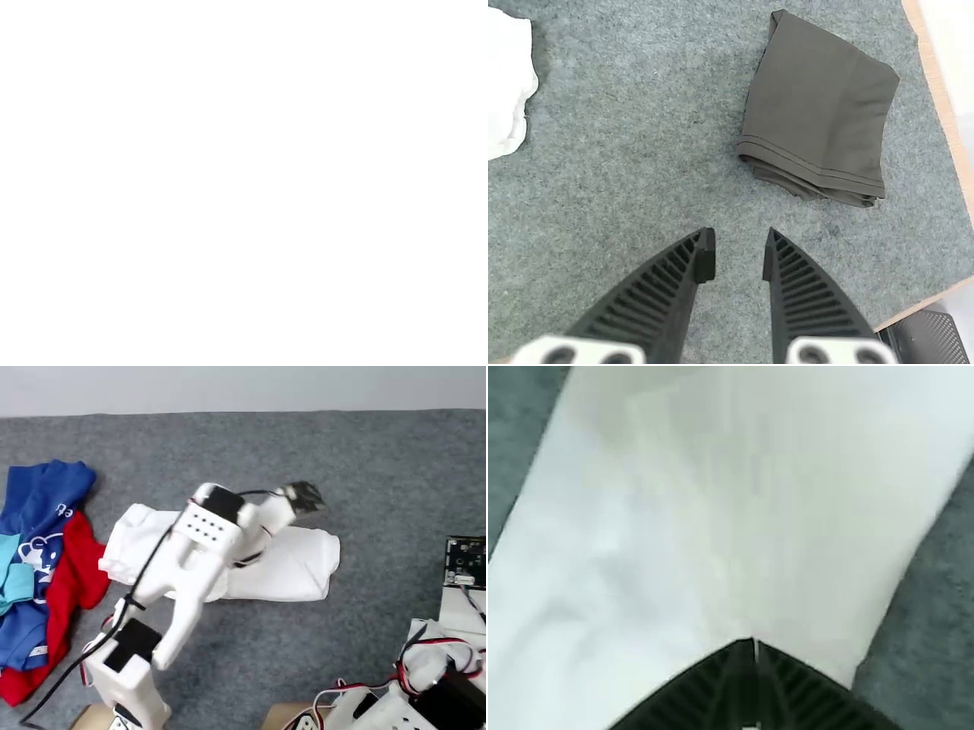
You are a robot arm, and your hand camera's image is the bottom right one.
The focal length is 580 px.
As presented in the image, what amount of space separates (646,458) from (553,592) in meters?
0.062

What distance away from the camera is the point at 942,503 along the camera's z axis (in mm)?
189

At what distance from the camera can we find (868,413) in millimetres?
186

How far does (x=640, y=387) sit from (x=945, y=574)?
0.405ft

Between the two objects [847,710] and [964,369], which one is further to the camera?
[964,369]

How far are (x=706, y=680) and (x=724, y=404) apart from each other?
110 millimetres

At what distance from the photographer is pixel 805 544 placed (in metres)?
0.199

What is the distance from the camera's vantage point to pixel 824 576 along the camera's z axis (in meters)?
0.200

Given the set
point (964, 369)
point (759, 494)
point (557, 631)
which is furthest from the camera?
point (557, 631)

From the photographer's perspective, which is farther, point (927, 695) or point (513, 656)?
point (513, 656)

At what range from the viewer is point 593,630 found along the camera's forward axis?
22.2 cm

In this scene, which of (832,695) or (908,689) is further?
(908,689)

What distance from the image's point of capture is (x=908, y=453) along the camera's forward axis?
186 mm

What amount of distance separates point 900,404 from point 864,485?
2.8cm

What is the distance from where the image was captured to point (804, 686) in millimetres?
115

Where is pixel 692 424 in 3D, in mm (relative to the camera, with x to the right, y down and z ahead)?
(-13, -42, 201)

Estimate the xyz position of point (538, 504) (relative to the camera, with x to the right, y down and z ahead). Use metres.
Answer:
(-0.070, -0.016, 0.222)

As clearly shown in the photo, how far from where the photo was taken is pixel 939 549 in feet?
0.637

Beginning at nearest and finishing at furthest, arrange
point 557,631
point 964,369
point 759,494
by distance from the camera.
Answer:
point 964,369 → point 759,494 → point 557,631

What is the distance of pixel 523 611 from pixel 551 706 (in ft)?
0.128

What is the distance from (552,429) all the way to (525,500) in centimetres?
2.8

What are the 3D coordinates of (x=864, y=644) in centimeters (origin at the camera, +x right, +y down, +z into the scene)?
(4.9, 3.5, 20.7)

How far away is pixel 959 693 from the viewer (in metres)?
0.204
